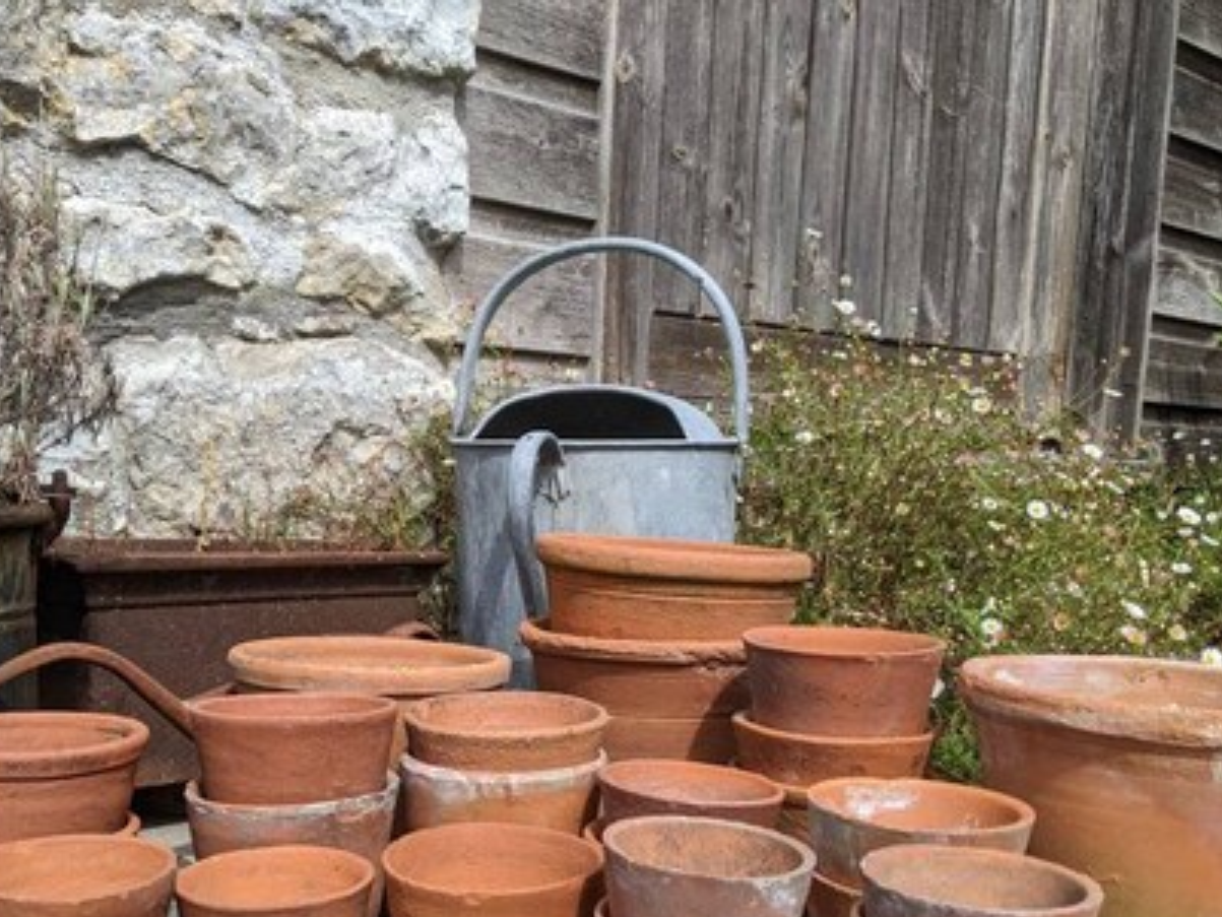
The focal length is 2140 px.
Give your best guess for how wide the watering can handle is.
Best guess: 0.21 m.

Could you tell me whether the galvanized watering can would fit into a gap 0.3 m wide?
Yep.

The galvanized watering can and the pot rim at pixel (1162, 720): which is further from the camera?
Farther: the galvanized watering can

